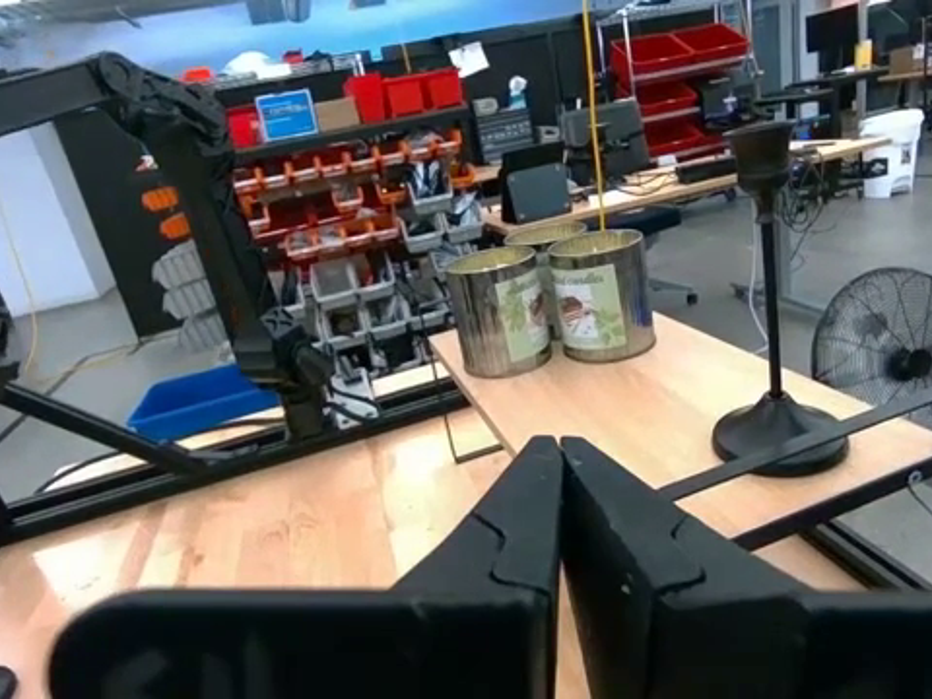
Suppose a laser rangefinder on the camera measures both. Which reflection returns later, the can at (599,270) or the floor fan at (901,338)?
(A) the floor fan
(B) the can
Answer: A
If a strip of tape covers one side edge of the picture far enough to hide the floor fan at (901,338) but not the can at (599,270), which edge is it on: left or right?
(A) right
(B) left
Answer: A
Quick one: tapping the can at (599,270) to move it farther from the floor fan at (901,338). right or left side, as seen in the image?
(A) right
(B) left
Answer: A
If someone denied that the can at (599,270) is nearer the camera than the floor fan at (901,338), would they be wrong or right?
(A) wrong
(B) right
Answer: A
